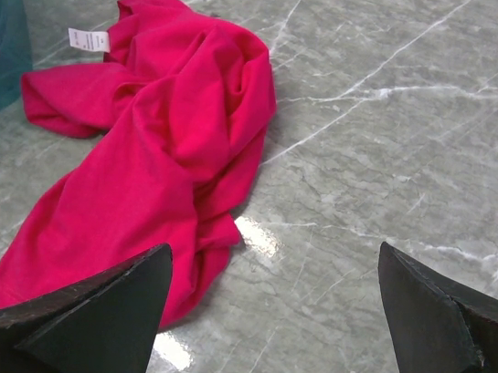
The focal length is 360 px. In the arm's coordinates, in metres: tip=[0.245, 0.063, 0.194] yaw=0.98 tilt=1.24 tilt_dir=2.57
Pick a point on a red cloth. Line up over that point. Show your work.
Red cloth: pixel (182, 89)
Going straight down, the gripper lands at: (296, 303)
Offset right in the picture: about -0.101 m
Offset up in the picture: about 0.186 m
Picture right, in the arm's axes = (cos(yaw), sin(yaw)) = (cos(0.98), sin(0.98)) = (0.557, 0.830)
Picture up, in the arm's axes = (-sin(yaw), cos(yaw)) = (-0.830, 0.557)
Move = offset right * picture right + offset up * picture up = -0.101 * (0.557, 0.830) + 0.186 * (-0.830, 0.557) = (-0.211, 0.020) m
New position = tip + move = (0.245, 0.063) + (-0.211, 0.020) = (0.034, 0.083) m
Length of the move = sqrt((-0.211)^2 + 0.020^2) = 0.212 m
Lined up to begin with (within 0.02 m)? 0.212 >= 0.02, so no
